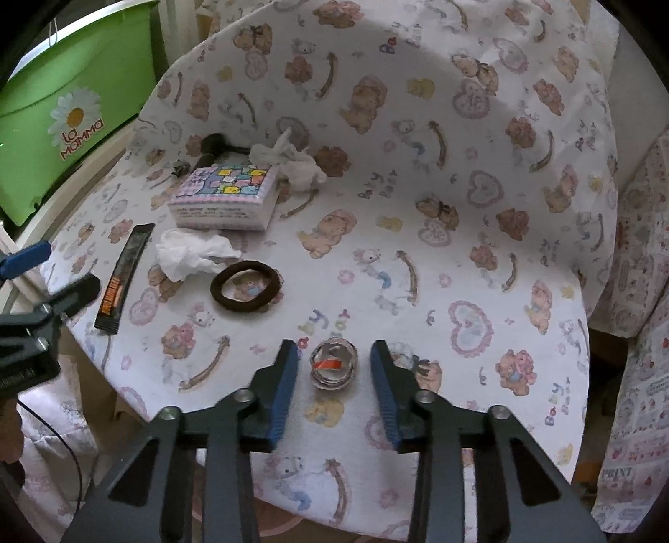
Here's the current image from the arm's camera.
The bear-print tabletop at (418, 259) — depth? (in cm) A rough figure will do. If something is missing from the image, reply "none".
Answer:
16 cm.
